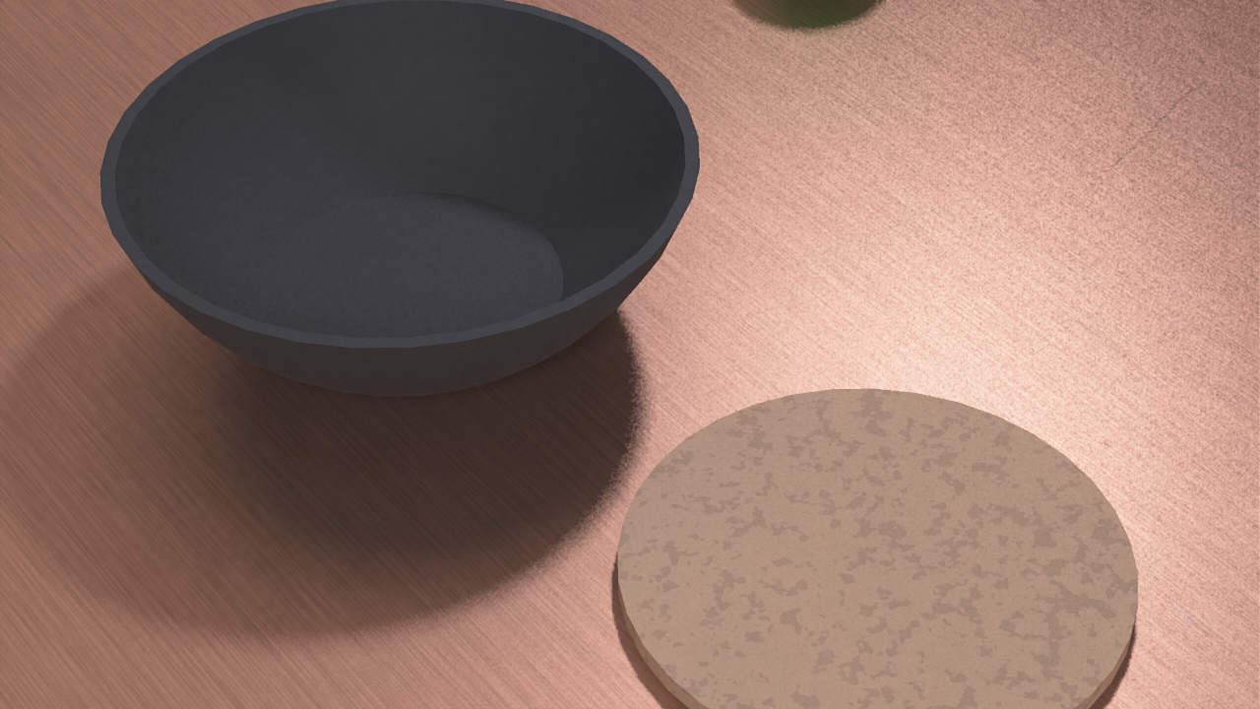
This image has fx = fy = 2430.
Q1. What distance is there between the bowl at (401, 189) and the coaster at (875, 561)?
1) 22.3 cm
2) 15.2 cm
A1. 2

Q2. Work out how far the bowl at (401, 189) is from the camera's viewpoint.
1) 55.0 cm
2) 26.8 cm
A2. 1

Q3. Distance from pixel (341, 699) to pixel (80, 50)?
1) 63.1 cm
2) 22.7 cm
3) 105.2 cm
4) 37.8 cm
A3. 2

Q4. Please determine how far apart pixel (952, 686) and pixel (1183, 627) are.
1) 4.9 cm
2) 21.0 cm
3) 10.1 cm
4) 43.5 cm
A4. 1

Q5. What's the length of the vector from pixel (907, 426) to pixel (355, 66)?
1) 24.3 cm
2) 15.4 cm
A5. 2

